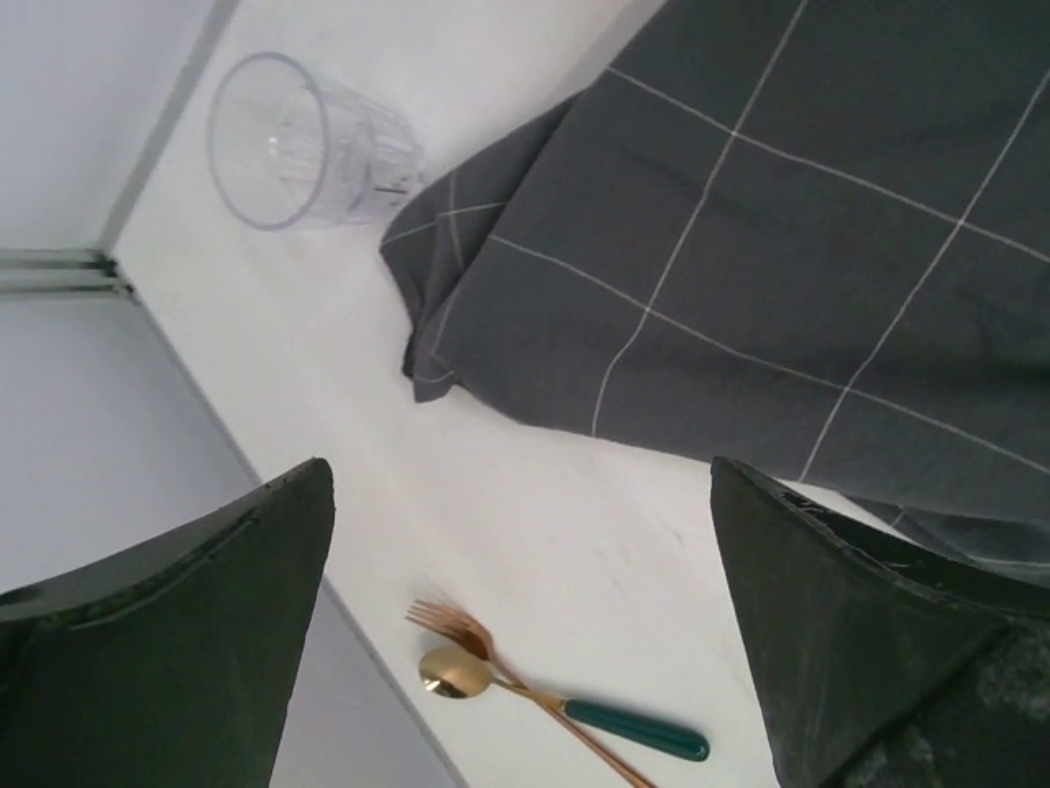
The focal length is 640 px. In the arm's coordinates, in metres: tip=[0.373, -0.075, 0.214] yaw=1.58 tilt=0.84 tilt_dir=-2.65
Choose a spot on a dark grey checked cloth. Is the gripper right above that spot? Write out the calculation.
Dark grey checked cloth: at (763, 253)
Going straight down, the gripper lands at: (691, 384)
Gap right in the image ≈ 0.029 m
Gap up in the image ≈ 0.059 m
Image right, in the arm's axes = (cos(yaw), sin(yaw)) = (cos(1.58), sin(1.58)) = (-0.009, 1.000)
Image up, in the arm's axes = (-sin(yaw), cos(yaw)) = (-1.000, -0.009)
Move = gap right × image right + gap up × image up = 0.029 × (-0.009, 1.000) + 0.059 × (-1.000, -0.009) = (-0.059, 0.028) m
Target = tip + move = (0.373, -0.075) + (-0.059, 0.028) = (0.314, -0.047) m
Distance to move = √((-0.059)² + 0.028²) = 0.065 m
Lined up (within 0.02 m)? 0.065 ≥ 0.02, so no
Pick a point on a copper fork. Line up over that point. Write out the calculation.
Copper fork: at (443, 619)
Going straight down, the gripper lands at: (691, 384)
Gap right in the image ≈ -0.168 m
Gap up in the image ≈ -0.173 m
Image right, in the arm's axes = (cos(yaw), sin(yaw)) = (cos(1.58), sin(1.58)) = (-0.009, 1.000)
Image up, in the arm's axes = (-sin(yaw), cos(yaw)) = (-1.000, -0.009)
Move = gap right × image right + gap up × image up = -0.168 × (-0.009, 1.000) + (-0.173) × (-1.000, -0.009) = (0.175, -0.166) m
Target = tip + move = (0.373, -0.075) + (0.175, -0.166) = (0.548, -0.241) m
Distance to move = √(0.175² + (-0.166)²) = 0.241 m
Lined up already (within 0.02 m)? 0.241 ≥ 0.02, so no
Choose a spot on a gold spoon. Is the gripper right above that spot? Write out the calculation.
Gold spoon: at (450, 672)
Going straight down, the gripper lands at: (691, 384)
Gap right in the image ≈ -0.147 m
Gap up in the image ≈ -0.193 m
Image right, in the arm's axes = (cos(yaw), sin(yaw)) = (cos(1.58), sin(1.58)) = (-0.009, 1.000)
Image up, in the arm's axes = (-sin(yaw), cos(yaw)) = (-1.000, -0.009)
Move = gap right × image right + gap up × image up = -0.147 × (-0.009, 1.000) + (-0.193) × (-1.000, -0.009) = (0.194, -0.145) m
Target = tip + move = (0.373, -0.075) + (0.194, -0.145) = (0.567, -0.220) m
Distance to move = √(0.194² + (-0.145)²) = 0.242 m
Lined up (within 0.02 m)? 0.242 ≥ 0.02, so no
